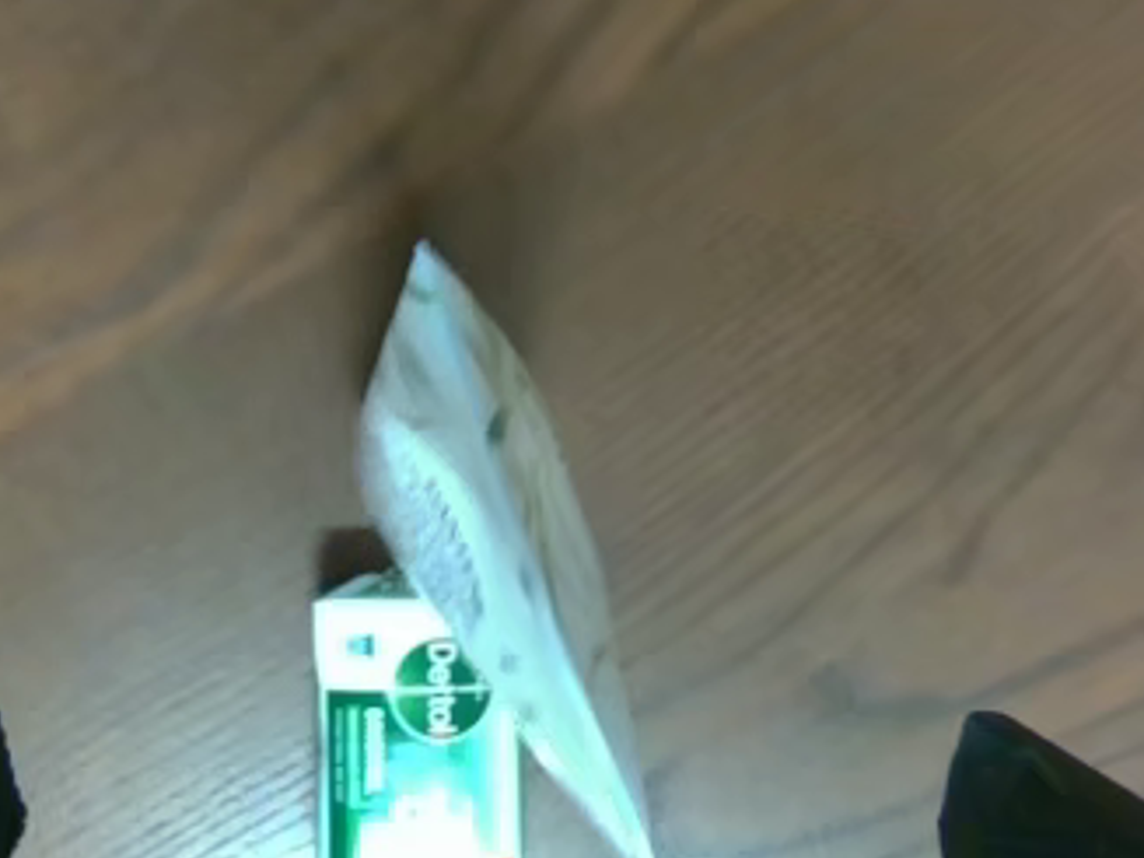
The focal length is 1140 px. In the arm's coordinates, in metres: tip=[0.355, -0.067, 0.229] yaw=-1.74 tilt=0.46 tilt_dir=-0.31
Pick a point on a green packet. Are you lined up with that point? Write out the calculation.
Green packet: pixel (414, 723)
Where the gripper would land: (407, 520)
Offset right in the picture ≈ 0.003 m
Offset up in the picture ≈ -0.052 m
Picture right, in the arm's axes = (cos(yaw), sin(yaw)) = (cos(-1.74), sin(-1.74)) = (-0.168, -0.986)
Picture up, in the arm's axes = (-sin(yaw), cos(yaw)) = (0.986, -0.168)
Move = offset right × picture right + offset up × picture up = 0.003 × (-0.168, -0.986) + (-0.052) × (0.986, -0.168) = (-0.052, 0.006) m
New position = tip + move = (0.355, -0.067) + (-0.052, 0.006) = (0.303, -0.061) m
Length of the move = √((-0.052)² + 0.006²) = 0.052 m
Lined up (within 0.02 m)? 0.052 ≥ 0.02, so no
